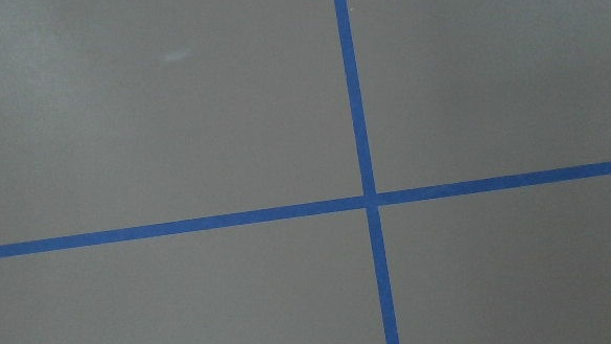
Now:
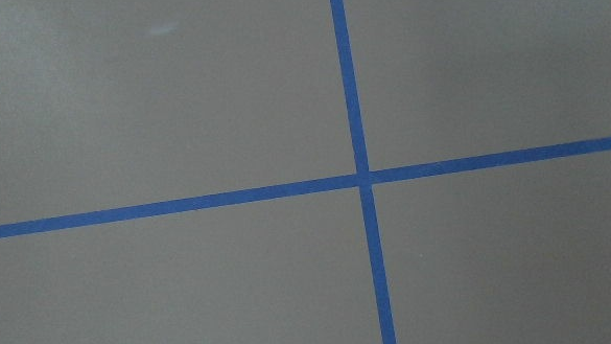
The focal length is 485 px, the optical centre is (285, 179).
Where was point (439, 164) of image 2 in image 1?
[443, 187]
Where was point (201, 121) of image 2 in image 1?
[213, 144]
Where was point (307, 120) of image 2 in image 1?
[316, 144]
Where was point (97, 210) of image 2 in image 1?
[112, 229]
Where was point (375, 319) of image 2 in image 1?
[381, 337]
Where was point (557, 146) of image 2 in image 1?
[557, 170]
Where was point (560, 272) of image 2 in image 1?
[561, 292]
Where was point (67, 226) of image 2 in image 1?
[83, 244]
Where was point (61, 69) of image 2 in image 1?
[78, 92]
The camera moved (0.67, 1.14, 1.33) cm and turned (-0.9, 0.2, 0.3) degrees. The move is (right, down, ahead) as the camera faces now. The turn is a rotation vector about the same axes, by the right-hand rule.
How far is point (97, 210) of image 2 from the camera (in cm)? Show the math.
In image 1: (112, 229)
Lens distortion: small
Corrected for the turn = (112, 229) rotated by (0.9, -0.2, -0.3) degrees = (111, 222)
Parallax in x = 111 - 97 = 14 px
Pixels from centre = 111 - 285 = -174 px
Depth = (focal length * move right - pixels from centre * move ahead) / parallax = (485 * 0.67 - (-174) * 1.33) / 14 = (324.95 - (-231.42)) / 14 = 556.37 / 14 = 39.7 cm
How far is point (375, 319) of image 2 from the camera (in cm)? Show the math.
In image 1: (381, 337)
Lens distortion: small
Corrected for the turn = (381, 337) rotated by (0.9, -0.2, -0.3) degrees = (380, 328)
Parallax in y = 328 - 319 = 9 px, too small to triangulate
Depth by eye ≈ 38.1 cm
